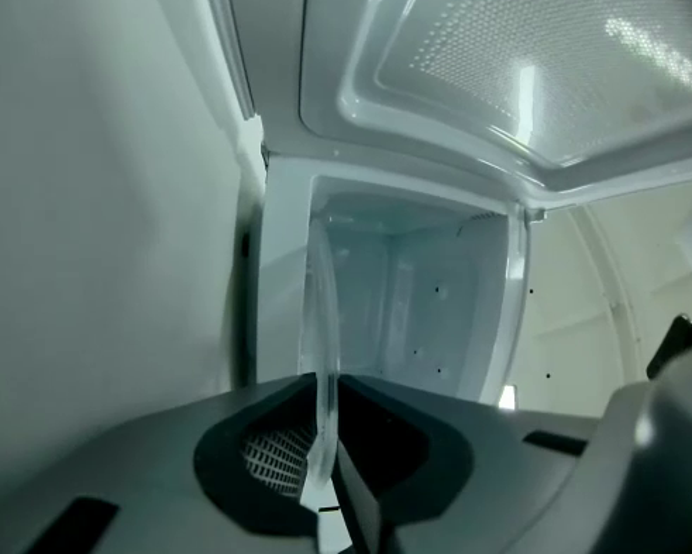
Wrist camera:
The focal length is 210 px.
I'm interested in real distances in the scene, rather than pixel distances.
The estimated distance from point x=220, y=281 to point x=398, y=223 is 25.0 centimeters.
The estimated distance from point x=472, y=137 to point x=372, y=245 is 30.2 centimeters.
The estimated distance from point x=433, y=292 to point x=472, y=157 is 22.8 centimeters.
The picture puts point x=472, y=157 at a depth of 9.6 centimeters.
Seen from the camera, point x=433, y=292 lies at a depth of 29.9 centimeters.
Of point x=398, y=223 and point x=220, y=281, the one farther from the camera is point x=398, y=223.
